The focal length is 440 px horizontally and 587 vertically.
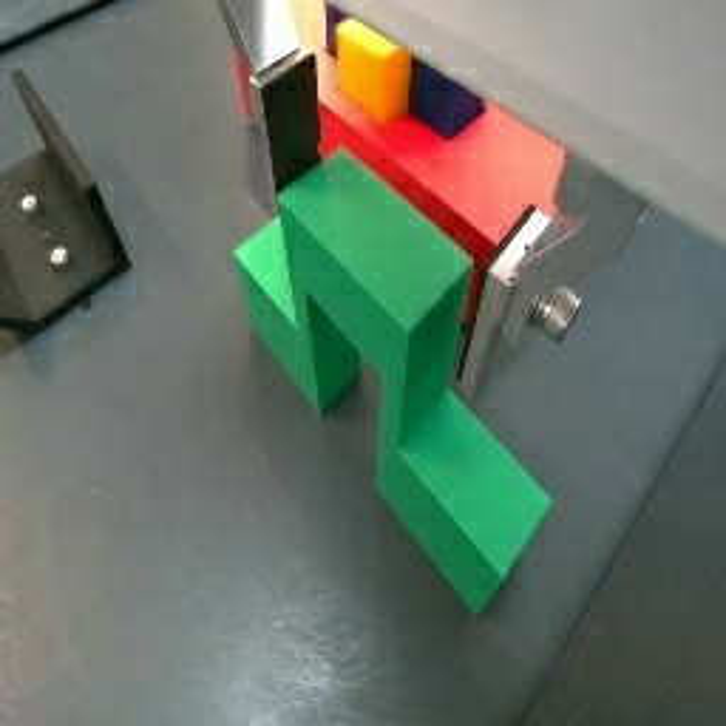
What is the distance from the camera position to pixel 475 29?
7.0 cm

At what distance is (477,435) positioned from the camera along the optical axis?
17.1cm

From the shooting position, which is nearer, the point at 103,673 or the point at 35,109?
the point at 103,673

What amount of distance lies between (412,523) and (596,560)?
0.083 metres

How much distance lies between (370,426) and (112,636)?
132 millimetres

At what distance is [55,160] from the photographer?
0.304 metres

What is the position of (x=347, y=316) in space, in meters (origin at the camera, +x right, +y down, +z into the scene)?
(-0.003, -0.012, 0.150)

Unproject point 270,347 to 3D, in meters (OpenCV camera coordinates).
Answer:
(-0.045, -0.006, 0.240)

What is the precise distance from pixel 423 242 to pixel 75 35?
0.434 m

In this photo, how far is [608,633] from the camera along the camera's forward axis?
0.165 meters

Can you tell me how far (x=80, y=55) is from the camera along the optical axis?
0.388 m

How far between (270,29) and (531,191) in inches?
5.41

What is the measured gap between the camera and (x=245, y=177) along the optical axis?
311mm

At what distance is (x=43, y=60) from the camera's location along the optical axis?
385 mm

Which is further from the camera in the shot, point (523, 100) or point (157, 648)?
point (157, 648)

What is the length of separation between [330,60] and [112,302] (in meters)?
0.173

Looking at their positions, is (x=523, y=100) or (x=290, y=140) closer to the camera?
(x=523, y=100)

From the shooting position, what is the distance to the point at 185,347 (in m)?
0.248

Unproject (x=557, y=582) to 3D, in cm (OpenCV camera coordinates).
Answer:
(8.8, 7.2, 19.1)

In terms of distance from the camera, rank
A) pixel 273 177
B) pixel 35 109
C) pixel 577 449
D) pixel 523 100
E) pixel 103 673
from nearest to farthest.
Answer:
pixel 523 100
pixel 273 177
pixel 103 673
pixel 577 449
pixel 35 109

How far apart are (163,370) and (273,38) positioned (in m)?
0.151

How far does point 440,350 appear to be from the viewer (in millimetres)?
151

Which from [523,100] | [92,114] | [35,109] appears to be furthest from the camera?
[92,114]
